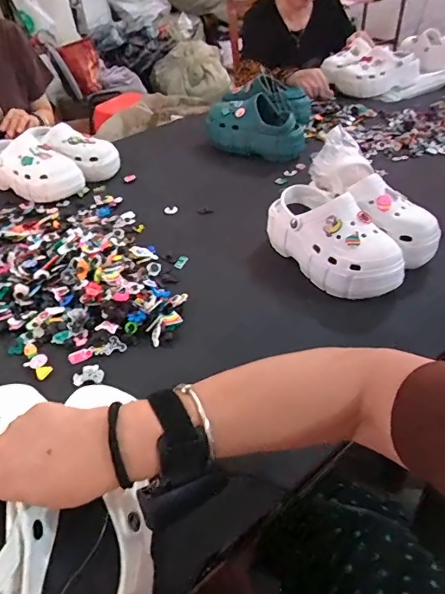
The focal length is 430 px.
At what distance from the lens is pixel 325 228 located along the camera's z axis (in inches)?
25.93

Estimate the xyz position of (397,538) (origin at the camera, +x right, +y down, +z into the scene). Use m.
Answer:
(0.229, 0.315, 0.565)

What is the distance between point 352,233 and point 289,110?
54.3 centimetres

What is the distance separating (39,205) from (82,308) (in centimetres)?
38.2

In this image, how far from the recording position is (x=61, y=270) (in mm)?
719

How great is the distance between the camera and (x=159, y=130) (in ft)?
5.053

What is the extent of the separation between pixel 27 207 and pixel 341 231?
66.3 cm

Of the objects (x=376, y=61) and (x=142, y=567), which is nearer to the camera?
(x=142, y=567)

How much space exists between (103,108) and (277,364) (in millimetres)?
2191

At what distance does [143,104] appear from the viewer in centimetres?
165.0

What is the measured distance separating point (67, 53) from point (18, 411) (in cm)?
226.8

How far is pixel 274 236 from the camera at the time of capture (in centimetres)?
74.9

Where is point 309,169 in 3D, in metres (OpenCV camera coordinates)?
(0.161, -0.233, 0.794)

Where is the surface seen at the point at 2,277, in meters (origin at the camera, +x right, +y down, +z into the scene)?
(-0.369, -0.033, 0.726)

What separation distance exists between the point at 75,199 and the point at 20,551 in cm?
75.9

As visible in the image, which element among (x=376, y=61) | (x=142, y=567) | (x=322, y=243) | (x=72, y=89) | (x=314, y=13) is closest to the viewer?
(x=142, y=567)

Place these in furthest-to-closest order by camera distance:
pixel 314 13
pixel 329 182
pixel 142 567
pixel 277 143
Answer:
pixel 314 13 → pixel 277 143 → pixel 329 182 → pixel 142 567

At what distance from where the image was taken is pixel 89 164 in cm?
97.3

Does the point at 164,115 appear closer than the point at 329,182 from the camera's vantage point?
No

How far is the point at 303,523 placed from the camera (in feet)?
1.951

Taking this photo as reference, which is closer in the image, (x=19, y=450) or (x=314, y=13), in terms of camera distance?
(x=19, y=450)

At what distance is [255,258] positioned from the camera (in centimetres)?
73.9

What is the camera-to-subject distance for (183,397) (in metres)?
0.333
